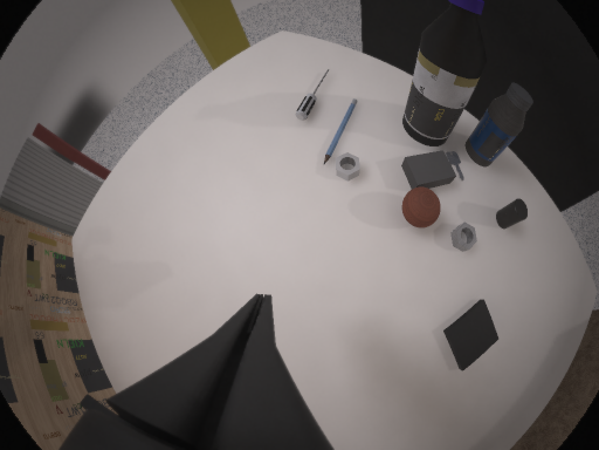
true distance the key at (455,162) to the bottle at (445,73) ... 11.9 cm
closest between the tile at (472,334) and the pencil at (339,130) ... the tile
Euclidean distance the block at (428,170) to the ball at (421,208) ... 5.9 cm
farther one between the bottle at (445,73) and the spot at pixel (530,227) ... the spot at pixel (530,227)
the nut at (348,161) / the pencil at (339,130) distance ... 4.6 cm
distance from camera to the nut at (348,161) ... 22.8 cm
